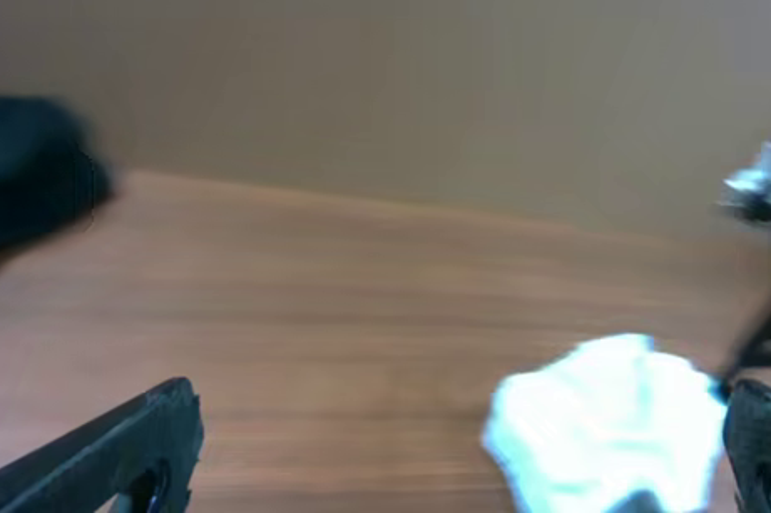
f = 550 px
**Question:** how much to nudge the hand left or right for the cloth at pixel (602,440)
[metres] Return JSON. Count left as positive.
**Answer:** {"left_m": -0.081}

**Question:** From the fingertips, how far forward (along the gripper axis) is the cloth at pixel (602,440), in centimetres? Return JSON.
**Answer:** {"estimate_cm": 16.3}

